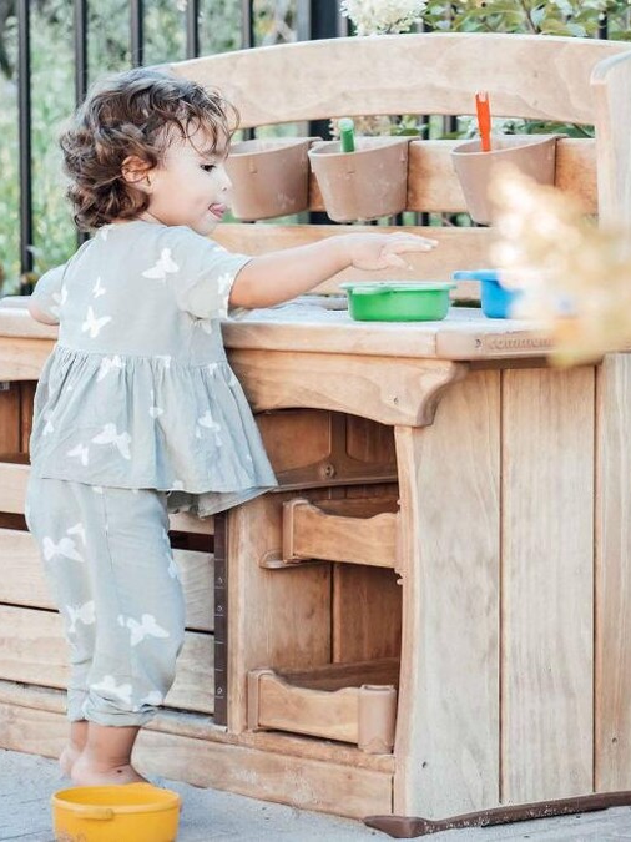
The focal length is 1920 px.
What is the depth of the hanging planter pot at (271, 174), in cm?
355.7
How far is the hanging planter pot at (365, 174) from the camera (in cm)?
341.8
